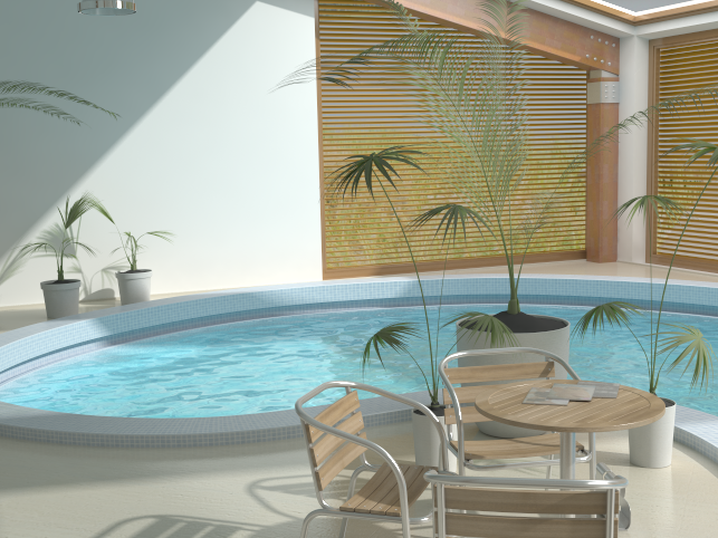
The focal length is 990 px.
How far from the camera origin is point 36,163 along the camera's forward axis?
1105 cm

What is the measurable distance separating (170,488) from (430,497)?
132 centimetres

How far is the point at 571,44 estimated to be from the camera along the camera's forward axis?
43.5 ft

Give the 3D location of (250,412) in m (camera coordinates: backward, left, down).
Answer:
(-7.39, 0.81, 1.08)

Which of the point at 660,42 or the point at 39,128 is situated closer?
the point at 39,128

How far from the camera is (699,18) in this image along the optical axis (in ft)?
39.8

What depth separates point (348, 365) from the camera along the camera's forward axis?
8902 mm

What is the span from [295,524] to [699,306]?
776cm

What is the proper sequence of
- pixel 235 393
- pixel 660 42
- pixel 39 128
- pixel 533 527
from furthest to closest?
pixel 660 42
pixel 39 128
pixel 235 393
pixel 533 527

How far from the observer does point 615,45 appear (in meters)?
13.5

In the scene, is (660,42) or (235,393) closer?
(235,393)

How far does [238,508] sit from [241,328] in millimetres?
6245

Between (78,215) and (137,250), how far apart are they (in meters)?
0.72

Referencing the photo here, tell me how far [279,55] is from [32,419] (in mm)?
6994

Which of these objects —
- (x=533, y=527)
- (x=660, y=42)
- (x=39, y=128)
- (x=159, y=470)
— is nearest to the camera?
(x=533, y=527)

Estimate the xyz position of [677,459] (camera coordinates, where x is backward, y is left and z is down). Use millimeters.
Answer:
(-5272, -1693, 1014)

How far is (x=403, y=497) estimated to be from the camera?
353 cm

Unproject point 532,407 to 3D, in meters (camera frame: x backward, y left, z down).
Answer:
(-3.66, -0.64, 0.51)

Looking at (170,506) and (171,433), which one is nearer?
(170,506)

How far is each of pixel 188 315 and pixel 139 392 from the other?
275 cm

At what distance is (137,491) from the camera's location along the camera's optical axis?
4.96m

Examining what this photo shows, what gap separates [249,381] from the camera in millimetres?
8395

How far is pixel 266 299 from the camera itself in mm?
11436
